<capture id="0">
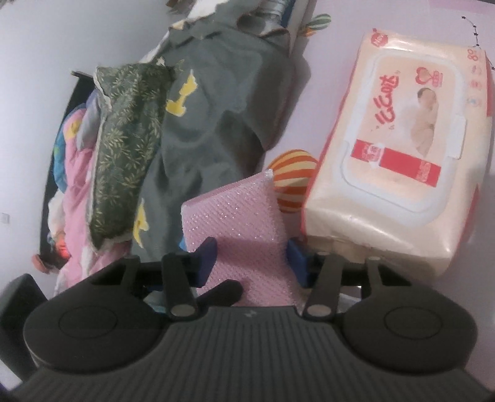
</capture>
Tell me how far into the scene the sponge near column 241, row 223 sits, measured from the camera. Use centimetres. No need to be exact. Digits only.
14
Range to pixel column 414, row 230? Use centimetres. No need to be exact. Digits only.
10
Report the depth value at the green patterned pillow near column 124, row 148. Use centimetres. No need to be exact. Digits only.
37
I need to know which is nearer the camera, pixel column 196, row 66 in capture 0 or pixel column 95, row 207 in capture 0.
pixel column 196, row 66 in capture 0
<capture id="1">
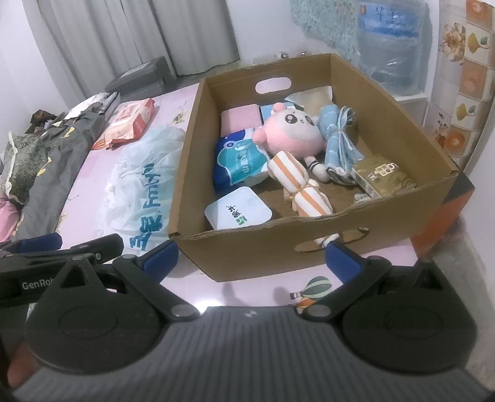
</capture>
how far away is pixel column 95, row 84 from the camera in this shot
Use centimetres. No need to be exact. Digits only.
206
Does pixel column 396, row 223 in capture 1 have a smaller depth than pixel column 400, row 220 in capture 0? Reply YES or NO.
NO.
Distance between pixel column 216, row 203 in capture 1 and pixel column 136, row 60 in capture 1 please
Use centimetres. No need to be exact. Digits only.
252
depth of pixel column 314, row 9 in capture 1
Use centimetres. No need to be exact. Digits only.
121
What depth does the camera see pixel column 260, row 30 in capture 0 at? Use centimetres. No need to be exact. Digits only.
20
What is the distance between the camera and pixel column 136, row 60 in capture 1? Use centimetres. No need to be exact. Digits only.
198
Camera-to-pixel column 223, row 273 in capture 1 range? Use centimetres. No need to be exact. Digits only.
25
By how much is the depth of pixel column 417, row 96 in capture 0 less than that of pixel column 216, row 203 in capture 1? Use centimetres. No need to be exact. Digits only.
17
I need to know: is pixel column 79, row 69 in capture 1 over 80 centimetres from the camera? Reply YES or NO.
YES.
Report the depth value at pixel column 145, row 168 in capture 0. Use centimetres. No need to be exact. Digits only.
38
